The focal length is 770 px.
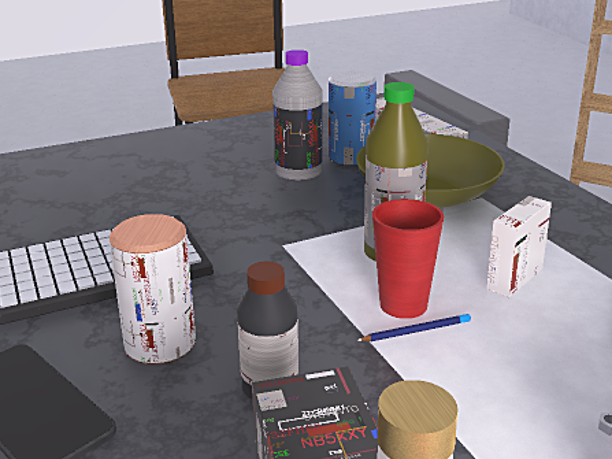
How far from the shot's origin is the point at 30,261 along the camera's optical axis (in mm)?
826

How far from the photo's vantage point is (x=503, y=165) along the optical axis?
954mm

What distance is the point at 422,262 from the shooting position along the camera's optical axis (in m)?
0.715

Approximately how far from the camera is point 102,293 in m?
0.776

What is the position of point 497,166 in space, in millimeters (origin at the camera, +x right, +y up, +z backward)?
(241, 80, -972)

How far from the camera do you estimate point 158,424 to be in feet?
2.048

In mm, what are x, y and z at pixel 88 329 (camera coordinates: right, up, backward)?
(-210, -96, -738)

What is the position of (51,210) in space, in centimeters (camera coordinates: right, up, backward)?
(-32.5, 2.4, -96.5)

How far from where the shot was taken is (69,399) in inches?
25.13

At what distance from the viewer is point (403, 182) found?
0.792 metres

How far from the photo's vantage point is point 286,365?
0.634 m

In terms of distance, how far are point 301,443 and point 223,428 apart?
167 millimetres

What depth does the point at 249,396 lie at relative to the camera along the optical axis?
65.0cm
